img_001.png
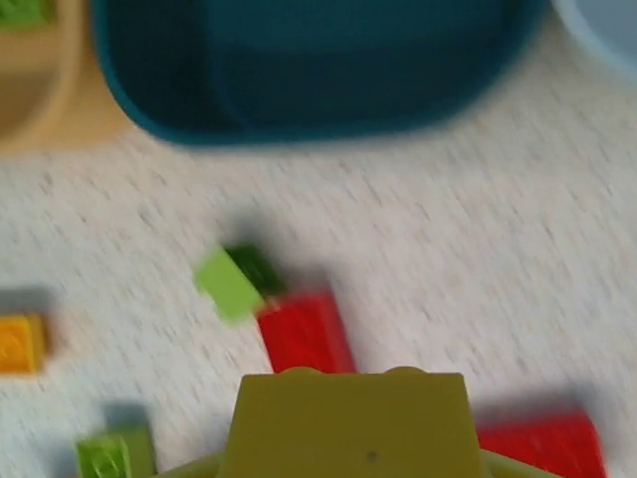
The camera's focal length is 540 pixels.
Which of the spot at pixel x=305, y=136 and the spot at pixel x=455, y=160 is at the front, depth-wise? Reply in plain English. For the spot at pixel x=305, y=136 versus the spot at pixel x=455, y=160, closer to the camera is the spot at pixel x=305, y=136.
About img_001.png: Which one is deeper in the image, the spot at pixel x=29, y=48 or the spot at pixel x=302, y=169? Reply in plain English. Of the spot at pixel x=302, y=169 and the spot at pixel x=29, y=48, the one sitting further away is the spot at pixel x=29, y=48.
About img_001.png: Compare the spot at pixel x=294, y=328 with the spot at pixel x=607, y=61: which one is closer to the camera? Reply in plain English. Measured from the camera, the closer of the spot at pixel x=294, y=328 and the spot at pixel x=607, y=61 is the spot at pixel x=607, y=61.
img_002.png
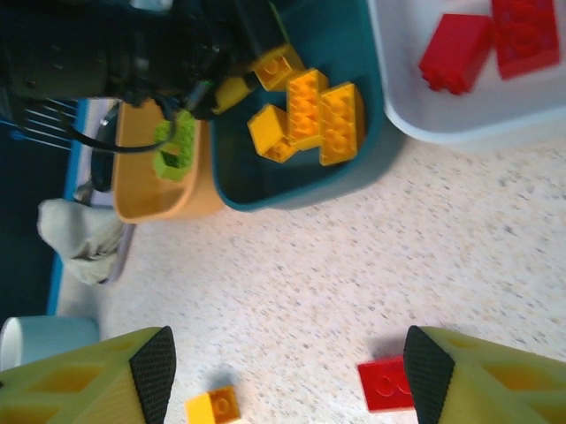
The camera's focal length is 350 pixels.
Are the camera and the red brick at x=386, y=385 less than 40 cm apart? yep
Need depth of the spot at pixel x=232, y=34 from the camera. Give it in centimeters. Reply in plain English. The camera's distance to the spot at pixel x=232, y=34 comes out to 22.9 cm.
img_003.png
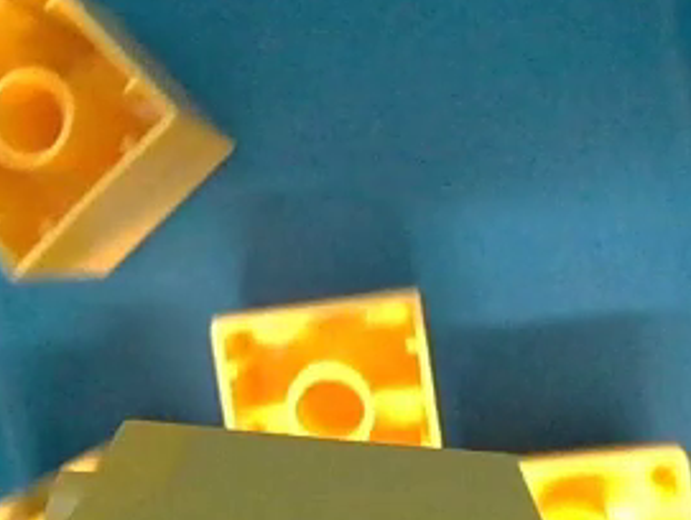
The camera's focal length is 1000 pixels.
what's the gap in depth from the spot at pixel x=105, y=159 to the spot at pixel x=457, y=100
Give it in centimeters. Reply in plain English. The depth of the spot at pixel x=457, y=100 exceeds that of the spot at pixel x=105, y=159 by 2.6 cm.
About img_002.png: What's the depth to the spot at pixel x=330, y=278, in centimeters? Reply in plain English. Measured from the camera, the spot at pixel x=330, y=278 is 29.6 cm away.
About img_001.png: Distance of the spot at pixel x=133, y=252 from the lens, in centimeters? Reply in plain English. The spot at pixel x=133, y=252 appears at a camera distance of 28.9 cm.
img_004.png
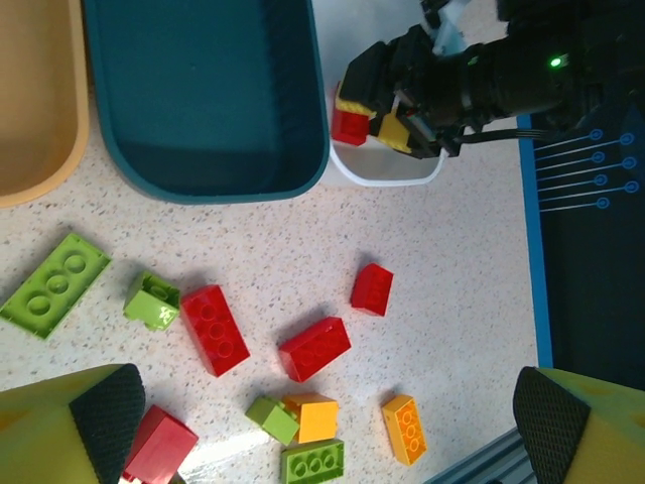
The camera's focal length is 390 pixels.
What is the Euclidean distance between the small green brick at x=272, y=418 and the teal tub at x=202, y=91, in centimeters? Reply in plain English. A straight line from the small green brick at x=272, y=418 to the teal tub at x=202, y=91 would be 27.3 cm long.
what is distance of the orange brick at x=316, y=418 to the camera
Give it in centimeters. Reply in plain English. Seen from the camera, the orange brick at x=316, y=418 lies at a depth of 33.5 cm.
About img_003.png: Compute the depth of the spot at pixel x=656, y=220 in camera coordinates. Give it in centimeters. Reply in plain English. The estimated depth of the spot at pixel x=656, y=220 from the camera is 16.8 cm.
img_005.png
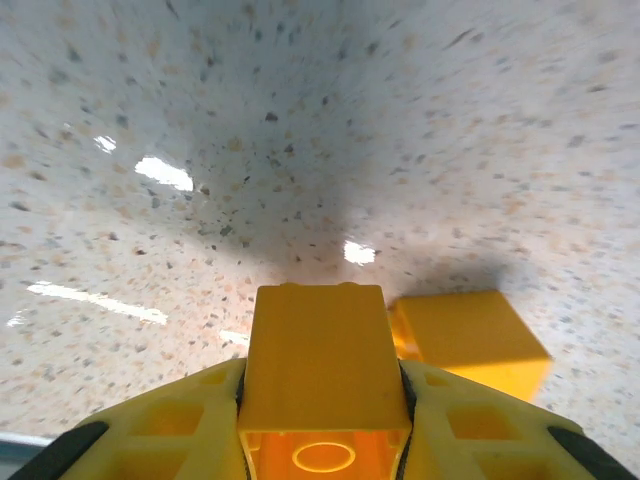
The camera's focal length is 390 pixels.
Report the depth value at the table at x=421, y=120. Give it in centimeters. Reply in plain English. In this image, the depth of the table at x=421, y=120 is roughly 10.1 cm.
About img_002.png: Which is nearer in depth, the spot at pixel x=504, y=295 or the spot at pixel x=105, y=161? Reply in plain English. Of the spot at pixel x=504, y=295 and the spot at pixel x=105, y=161, nearest the camera position is the spot at pixel x=504, y=295.
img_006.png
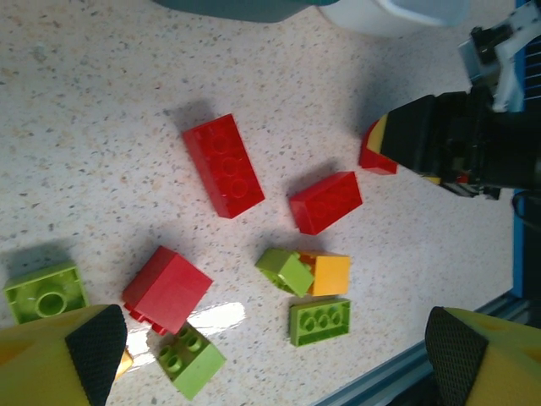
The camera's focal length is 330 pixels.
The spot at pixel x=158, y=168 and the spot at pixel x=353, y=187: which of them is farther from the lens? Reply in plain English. Between the spot at pixel x=158, y=168 and the spot at pixel x=353, y=187, the greater distance from the camera belongs to the spot at pixel x=353, y=187.
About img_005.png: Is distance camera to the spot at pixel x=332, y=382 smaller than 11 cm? yep
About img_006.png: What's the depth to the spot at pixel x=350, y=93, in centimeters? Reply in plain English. From where the picture was taken, the spot at pixel x=350, y=93 is about 31.5 cm away.
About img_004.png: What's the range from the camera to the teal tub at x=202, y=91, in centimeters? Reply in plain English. Measured from the camera, the teal tub at x=202, y=91 is 32.5 cm away.
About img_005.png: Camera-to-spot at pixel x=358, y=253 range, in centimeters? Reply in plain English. The distance between the lens and the spot at pixel x=358, y=253 is 12.2 cm.
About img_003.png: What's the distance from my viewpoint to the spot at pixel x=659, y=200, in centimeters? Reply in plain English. The z-distance from the camera to the spot at pixel x=659, y=200 is 16.8 cm.
